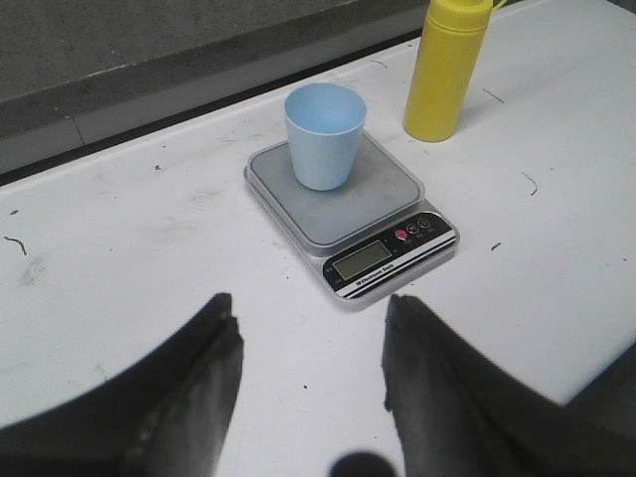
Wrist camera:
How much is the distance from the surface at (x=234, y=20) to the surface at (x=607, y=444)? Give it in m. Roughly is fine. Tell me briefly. The distance of the surface at (x=234, y=20) from the surface at (x=607, y=444) is about 0.59 m.
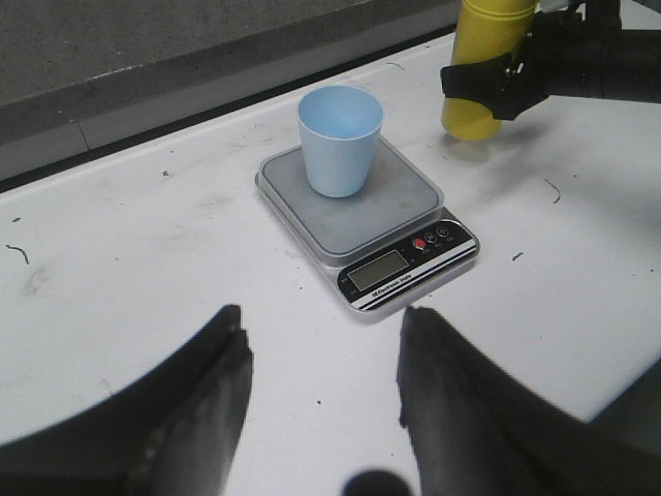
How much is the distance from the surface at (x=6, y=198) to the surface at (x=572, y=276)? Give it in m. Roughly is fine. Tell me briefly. The distance of the surface at (x=6, y=198) from the surface at (x=572, y=276) is about 0.56 m.
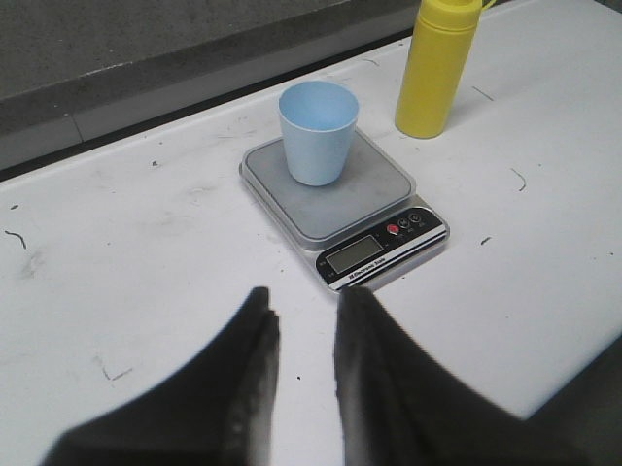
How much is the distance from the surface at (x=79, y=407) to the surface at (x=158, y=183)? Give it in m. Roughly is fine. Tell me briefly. The distance of the surface at (x=79, y=407) from the surface at (x=158, y=183) is about 0.24 m.
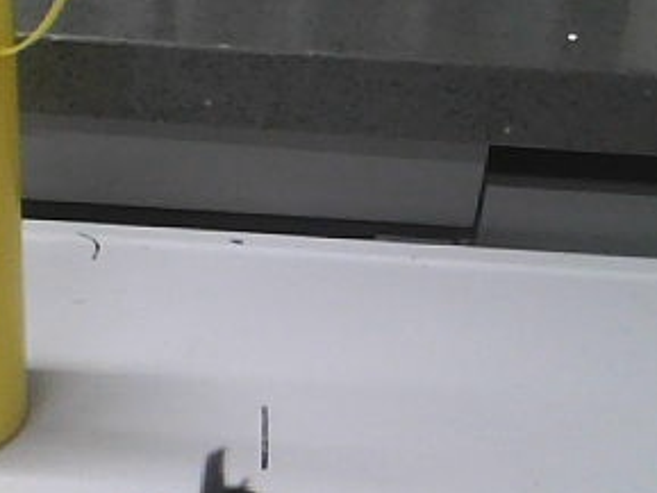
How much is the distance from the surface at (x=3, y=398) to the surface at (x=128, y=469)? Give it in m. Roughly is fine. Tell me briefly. The distance of the surface at (x=3, y=398) from the surface at (x=128, y=469) is about 0.05 m.
